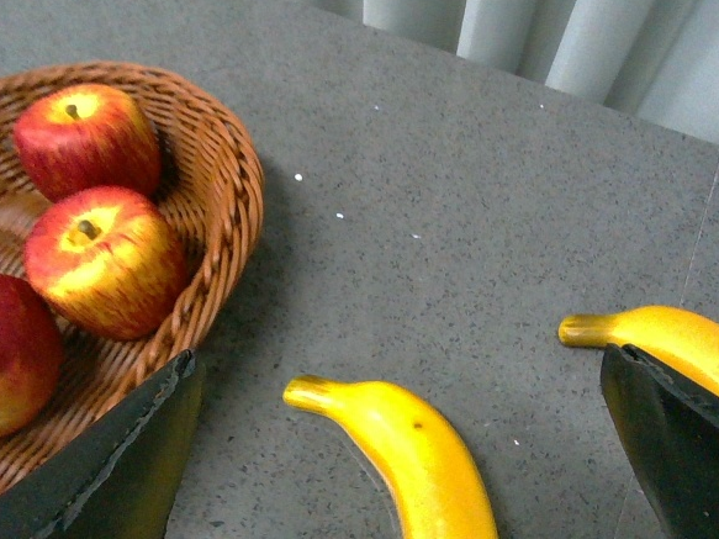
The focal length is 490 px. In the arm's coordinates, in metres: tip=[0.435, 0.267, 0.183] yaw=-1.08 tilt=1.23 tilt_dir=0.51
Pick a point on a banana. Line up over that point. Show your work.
Banana: pixel (406, 439)
Going straight down, the gripper lands at: (378, 523)
Error right in the image ≈ 0.012 m
Error up in the image ≈ 0.025 m
Image right, in the arm's axes = (cos(yaw), sin(yaw)) = (cos(-1.08), sin(-1.08)) = (0.471, -0.882)
Image up, in the arm's axes = (-sin(yaw), cos(yaw)) = (0.882, 0.471)
Move = error right × image right + error up × image up = 0.012 × (0.471, -0.882) + 0.025 × (0.882, 0.471) = (0.028, 0.001) m
New position = tip + move = (0.435, 0.267) + (0.028, 0.001) = (0.463, 0.268) m
Distance to move = √(0.028² + 0.001²) = 0.028 m
Already lined up (within 0.02 m)? 0.028 ≥ 0.02, so no
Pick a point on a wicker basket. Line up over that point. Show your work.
Wicker basket: pixel (209, 196)
Going straight down, the gripper lands at: (378, 523)
Error right in the image ≈ -0.097 m
Error up in the image ≈ 0.164 m
Image right, in the arm's axes = (cos(yaw), sin(yaw)) = (cos(-1.08), sin(-1.08)) = (0.471, -0.882)
Image up, in the arm's axes = (-sin(yaw), cos(yaw)) = (0.882, 0.471)
Move = error right × image right + error up × image up = -0.097 × (0.471, -0.882) + 0.164 × (0.882, 0.471) = (0.099, 0.163) m
New position = tip + move = (0.435, 0.267) + (0.099, 0.163) = (0.534, 0.430) m
Distance to move = √(0.099² + 0.163²) = 0.191 m
Already lined up (within 0.02 m)? 0.191 ≥ 0.02, so no
